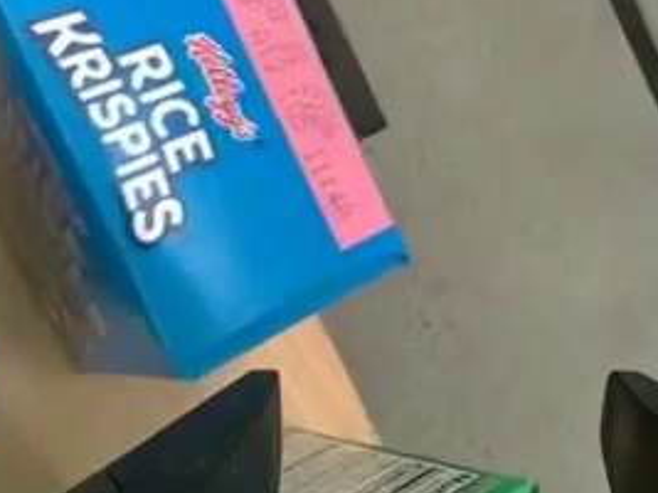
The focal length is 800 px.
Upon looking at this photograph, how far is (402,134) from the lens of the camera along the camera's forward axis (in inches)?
55.94

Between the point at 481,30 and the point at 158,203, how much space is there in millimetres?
1499

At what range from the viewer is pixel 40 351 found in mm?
219

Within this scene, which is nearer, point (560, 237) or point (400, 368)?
point (400, 368)

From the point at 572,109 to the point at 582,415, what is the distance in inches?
23.87

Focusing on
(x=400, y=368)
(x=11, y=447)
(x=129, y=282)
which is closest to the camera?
(x=129, y=282)

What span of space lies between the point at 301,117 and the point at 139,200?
0.094ft

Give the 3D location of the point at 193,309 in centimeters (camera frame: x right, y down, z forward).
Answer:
(-1.9, 0.9, 11.5)

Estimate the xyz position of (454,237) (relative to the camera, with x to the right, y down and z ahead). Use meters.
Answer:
(0.229, -0.015, 1.436)

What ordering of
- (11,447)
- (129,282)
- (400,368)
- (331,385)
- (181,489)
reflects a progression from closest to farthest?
(181,489) < (129,282) < (11,447) < (331,385) < (400,368)

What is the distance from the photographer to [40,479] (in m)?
0.215

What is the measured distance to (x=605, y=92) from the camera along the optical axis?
1630 millimetres

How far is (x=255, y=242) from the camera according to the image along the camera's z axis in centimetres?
11.9

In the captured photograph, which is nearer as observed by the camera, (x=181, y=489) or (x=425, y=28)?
(x=181, y=489)

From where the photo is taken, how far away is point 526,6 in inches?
62.06

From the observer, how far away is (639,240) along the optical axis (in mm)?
1616

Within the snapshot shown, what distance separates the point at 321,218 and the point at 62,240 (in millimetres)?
49

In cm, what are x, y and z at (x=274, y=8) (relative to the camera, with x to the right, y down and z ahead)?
(-0.8, -3.7, 12.6)

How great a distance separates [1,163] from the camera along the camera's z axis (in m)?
0.164

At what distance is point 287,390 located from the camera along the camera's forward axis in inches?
9.60

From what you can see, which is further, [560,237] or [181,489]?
[560,237]

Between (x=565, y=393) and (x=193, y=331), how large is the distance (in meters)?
1.478

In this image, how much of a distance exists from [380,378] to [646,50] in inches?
37.36
